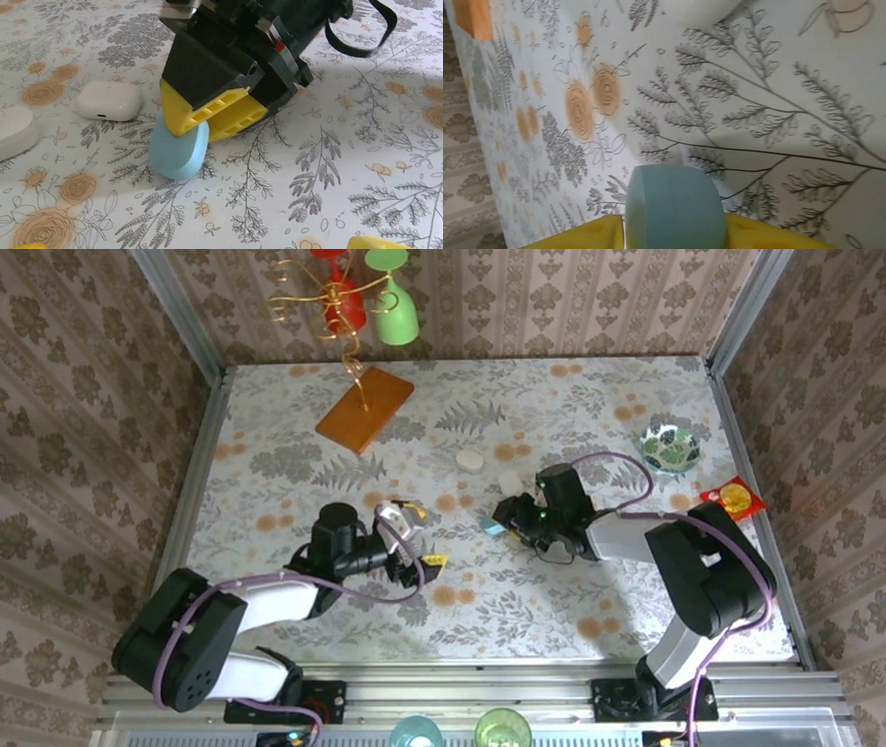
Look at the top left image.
At full length, the small white case at x=108, y=100 measures close to 2.4 in.
The estimated depth of the small white case at x=108, y=100 from the camera is 11.2 in.
